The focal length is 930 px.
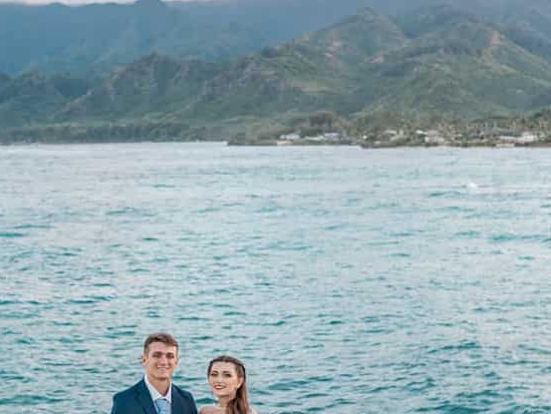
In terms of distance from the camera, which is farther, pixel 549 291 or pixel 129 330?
pixel 549 291

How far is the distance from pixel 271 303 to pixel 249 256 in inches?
649

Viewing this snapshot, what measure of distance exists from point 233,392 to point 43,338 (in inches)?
1072

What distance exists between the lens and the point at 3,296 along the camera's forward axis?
44.3 m

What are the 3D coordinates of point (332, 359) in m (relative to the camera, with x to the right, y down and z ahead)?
(1.87, 5.18, 31.34)

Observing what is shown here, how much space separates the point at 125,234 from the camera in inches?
2770

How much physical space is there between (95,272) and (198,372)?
24.6 m

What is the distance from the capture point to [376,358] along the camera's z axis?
31425 millimetres

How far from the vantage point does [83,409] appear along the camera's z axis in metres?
25.3

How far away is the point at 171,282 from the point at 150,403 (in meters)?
39.8

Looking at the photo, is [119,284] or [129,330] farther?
[119,284]

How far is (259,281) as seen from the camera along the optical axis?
48865 mm

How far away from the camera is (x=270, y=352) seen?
32.6 meters

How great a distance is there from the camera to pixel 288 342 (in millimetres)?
34030

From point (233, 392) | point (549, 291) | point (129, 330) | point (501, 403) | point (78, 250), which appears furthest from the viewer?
point (78, 250)

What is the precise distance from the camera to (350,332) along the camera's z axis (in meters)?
35.7

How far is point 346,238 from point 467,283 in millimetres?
20986

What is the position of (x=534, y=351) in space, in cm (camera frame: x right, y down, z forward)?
(878, 498, 3235)

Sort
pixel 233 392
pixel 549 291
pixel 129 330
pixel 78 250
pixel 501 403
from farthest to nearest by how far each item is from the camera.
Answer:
pixel 78 250, pixel 549 291, pixel 129 330, pixel 501 403, pixel 233 392

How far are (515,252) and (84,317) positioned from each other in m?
29.3

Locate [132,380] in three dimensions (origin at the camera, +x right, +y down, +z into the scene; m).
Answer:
(-4.49, 5.42, 28.38)

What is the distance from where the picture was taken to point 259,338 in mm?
34753

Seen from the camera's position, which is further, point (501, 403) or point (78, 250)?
point (78, 250)
